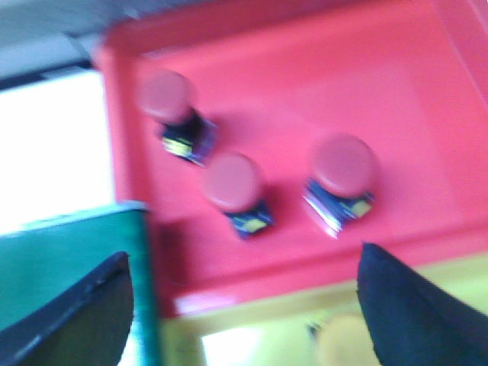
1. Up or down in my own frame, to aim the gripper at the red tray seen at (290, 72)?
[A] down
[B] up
B
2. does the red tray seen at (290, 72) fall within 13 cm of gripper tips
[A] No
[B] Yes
A
